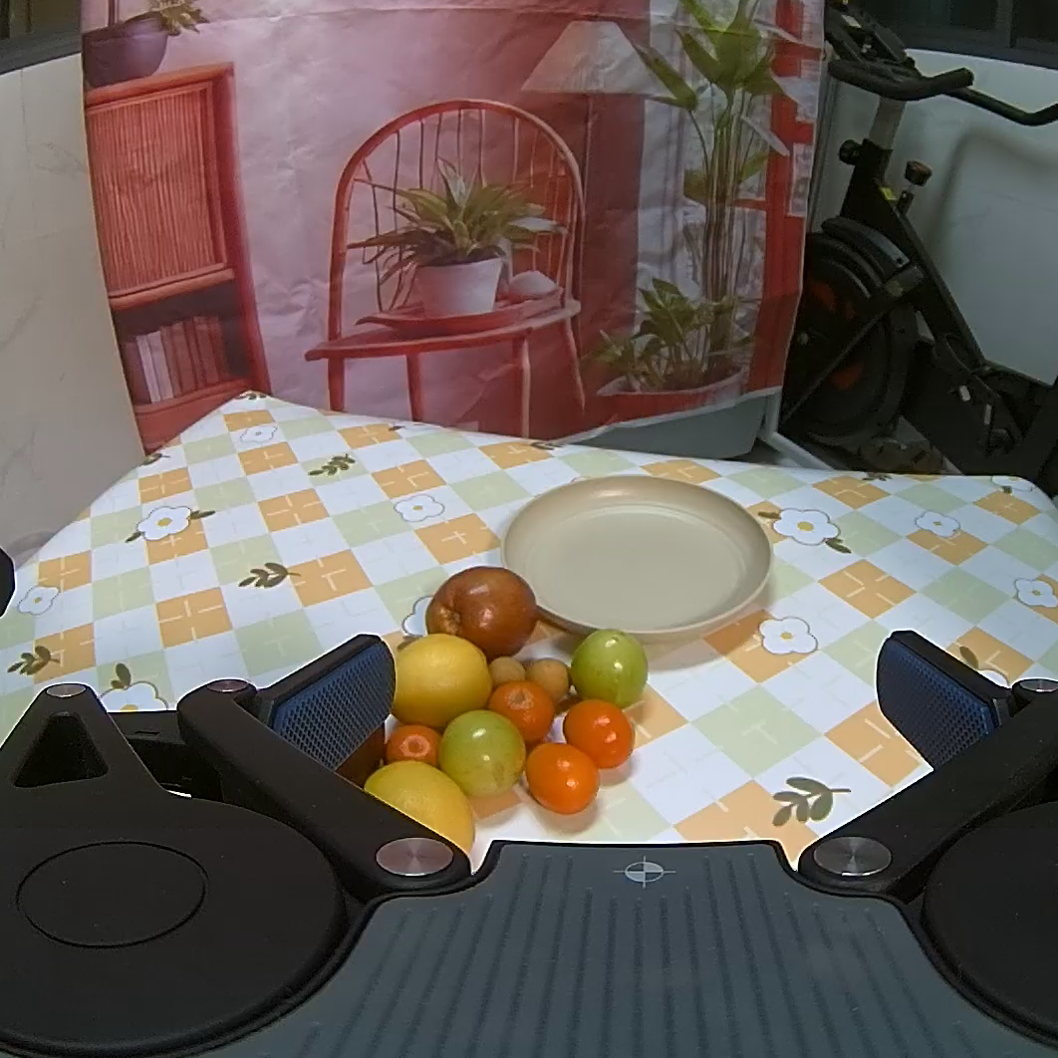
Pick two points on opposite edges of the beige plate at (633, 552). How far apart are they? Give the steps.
True size ≈ 19.3 cm
Edges: (503, 556), (771, 556)
Apparent size = 771 − 503 = 268 px
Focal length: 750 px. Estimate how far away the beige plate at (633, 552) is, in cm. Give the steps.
Depth = focal length × true size ÷ apparent size = 750 × 19.3 ÷ 268 = 54.0 cm
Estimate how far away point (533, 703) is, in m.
0.392
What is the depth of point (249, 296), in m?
0.918
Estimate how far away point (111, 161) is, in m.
0.722
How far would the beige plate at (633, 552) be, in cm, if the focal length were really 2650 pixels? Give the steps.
Depth = focal length × true size ÷ apparent size = 2650 × 19.3 ÷ 268 = 190.8 cm
